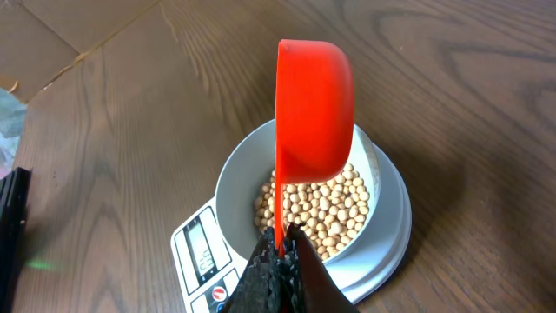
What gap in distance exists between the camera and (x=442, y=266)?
0.674 feet

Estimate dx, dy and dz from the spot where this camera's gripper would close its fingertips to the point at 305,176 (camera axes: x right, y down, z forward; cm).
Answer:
(1.0, -2.8, 0.0)

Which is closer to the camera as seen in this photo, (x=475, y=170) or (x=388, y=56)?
(x=475, y=170)

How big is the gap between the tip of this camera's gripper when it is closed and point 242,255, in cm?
9.5

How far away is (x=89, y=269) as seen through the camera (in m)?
0.350

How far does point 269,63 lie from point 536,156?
0.326m

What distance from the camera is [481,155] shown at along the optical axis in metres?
0.235

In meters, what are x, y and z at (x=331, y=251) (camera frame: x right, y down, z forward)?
(0.039, 0.067, 0.195)

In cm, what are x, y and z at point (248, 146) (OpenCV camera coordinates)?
(-2.3, -0.7, 23.5)

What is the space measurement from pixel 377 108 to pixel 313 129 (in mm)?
239

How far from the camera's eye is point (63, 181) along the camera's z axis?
0.487 m

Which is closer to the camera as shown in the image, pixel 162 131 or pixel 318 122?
pixel 318 122

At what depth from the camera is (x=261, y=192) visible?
0.241 meters

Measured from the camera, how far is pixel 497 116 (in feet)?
0.807

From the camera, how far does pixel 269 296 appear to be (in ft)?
0.204

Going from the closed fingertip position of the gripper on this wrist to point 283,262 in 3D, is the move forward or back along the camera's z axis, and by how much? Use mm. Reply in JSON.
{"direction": "back", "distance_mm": 17}

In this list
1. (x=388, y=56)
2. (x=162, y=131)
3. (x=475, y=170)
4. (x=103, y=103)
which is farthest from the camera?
(x=103, y=103)

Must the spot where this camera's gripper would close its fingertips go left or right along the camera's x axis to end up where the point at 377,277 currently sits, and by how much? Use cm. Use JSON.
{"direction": "right", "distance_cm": 7.2}

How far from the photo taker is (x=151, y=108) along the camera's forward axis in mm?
494

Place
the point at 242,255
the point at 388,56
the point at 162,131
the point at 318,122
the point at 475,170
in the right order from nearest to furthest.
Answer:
1. the point at 318,122
2. the point at 242,255
3. the point at 475,170
4. the point at 388,56
5. the point at 162,131

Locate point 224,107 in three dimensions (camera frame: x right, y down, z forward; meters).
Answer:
(-0.074, -0.069, 0.410)

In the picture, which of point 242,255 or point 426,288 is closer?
point 242,255

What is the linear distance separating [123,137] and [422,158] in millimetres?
456

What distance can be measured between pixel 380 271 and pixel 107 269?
0.316m

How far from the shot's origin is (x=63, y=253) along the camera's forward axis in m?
0.387

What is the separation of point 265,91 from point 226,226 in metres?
0.234

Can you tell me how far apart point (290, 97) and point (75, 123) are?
0.664 m
